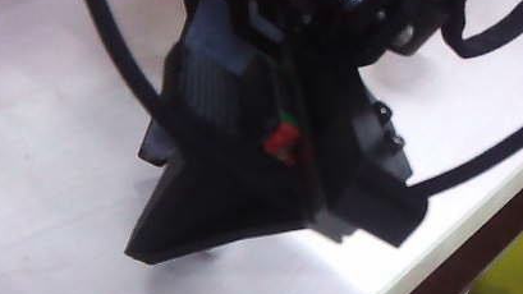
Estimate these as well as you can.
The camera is 17 centimeters above the tabletop.
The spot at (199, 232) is 3 centimeters above the tabletop.
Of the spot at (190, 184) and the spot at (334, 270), the spot at (190, 184) is higher.
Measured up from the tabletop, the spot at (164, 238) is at 3 centimeters.
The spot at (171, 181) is 5 centimeters above the tabletop.
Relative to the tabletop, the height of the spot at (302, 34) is 8 centimeters.
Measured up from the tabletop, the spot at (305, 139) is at 9 centimeters.
